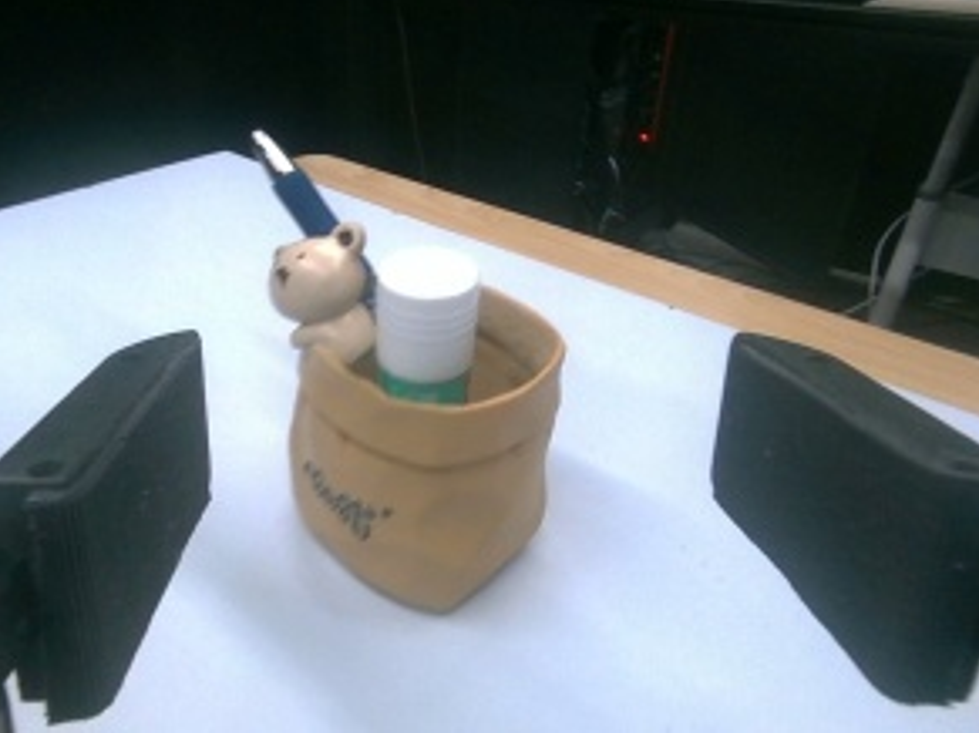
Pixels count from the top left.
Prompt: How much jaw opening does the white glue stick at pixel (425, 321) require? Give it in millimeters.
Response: approx. 24 millimeters

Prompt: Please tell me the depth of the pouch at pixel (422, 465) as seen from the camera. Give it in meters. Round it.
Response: approx. 0.19 meters

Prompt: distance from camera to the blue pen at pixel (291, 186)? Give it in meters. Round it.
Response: approx. 0.22 meters

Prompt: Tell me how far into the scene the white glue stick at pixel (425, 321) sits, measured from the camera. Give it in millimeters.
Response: approx. 176 millimeters

